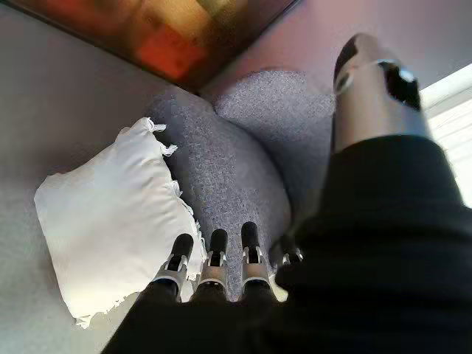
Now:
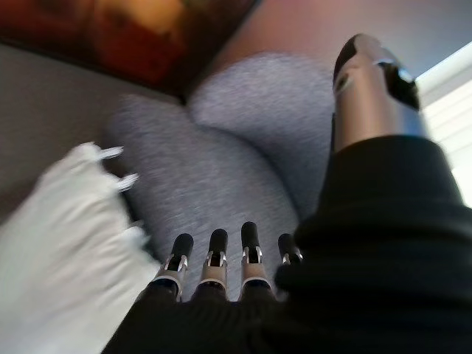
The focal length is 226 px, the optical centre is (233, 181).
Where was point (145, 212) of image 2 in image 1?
[182, 173]
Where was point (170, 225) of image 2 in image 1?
[201, 183]
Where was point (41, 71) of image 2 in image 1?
[88, 57]
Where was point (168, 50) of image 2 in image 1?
[192, 54]
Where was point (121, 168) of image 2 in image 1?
[166, 140]
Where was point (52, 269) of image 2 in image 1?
[124, 198]
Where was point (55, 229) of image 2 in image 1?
[127, 172]
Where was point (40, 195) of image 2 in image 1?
[115, 149]
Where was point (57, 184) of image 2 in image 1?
[128, 142]
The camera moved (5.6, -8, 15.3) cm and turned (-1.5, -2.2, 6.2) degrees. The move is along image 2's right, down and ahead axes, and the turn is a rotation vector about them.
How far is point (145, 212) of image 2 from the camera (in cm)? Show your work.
In image 1: (182, 173)
Lens distortion: small
Without the rotation = (182, 173) rotated by (1.5, 2.2, -6.2) degrees = (190, 172)
Disparity in x = 190 - 145 = 45 px
Pixels from centre = 190 - 233 = -43 px
Depth = (focal length · move right - pixels from centre · move ahead) / disparity = (226 · 5.6 - (-43) · 15.3) / 45 = (1265.6 - (-657.9)) / 45 = 1923.5 / 45 = 42.7 cm
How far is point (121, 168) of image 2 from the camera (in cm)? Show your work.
In image 1: (166, 140)
Lens distortion: small
Without the rotation = (166, 140) rotated by (1.5, 2.2, -6.2) degrees = (171, 141)
Disparity in x = 171 - 121 = 50 px
Pixels from centre = 171 - 233 = -62 px
Depth = (focal length · move right - pixels from centre · move ahead) / disparity = (226 · 5.6 - (-62) · 15.3) / 50 = (1265.6 - (-948.6)) / 50 = 2214.2 / 50 = 44.3 cm
